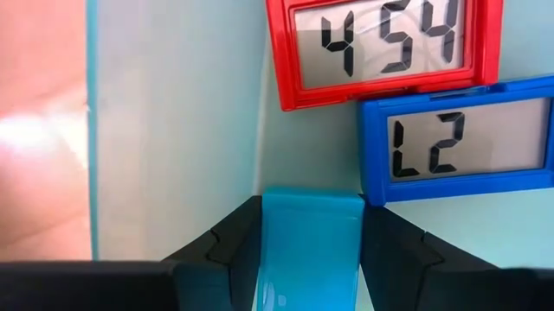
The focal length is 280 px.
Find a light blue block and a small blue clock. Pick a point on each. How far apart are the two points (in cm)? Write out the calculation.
Light blue block: at (310, 219), depth ≈ 8.7 cm
Small blue clock: at (456, 142), depth ≈ 8.1 cm
Offset across the image ≈ 4.8 cm
Depth offset = 8.7 - 8.1 = 0.6 cm
Total distance = sqrt(offset across the image^2 + depth offset^2) = sqrt(4.8^2 + 0.6^2) = 4.8 cm
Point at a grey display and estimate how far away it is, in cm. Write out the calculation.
Position in the image: (486, 138)
Edges: (467, 107), (474, 173)
Apparent span = sqrt((474 - 467)^2 + (173 - 107)^2) = 66 px
Real span ≈ 2.0 cm
Distance = focal length * real span / apparent span = 280 * 2.0 / 66 = 8.5 cm
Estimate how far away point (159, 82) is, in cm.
9.5
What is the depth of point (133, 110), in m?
0.10
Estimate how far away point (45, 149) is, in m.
0.11
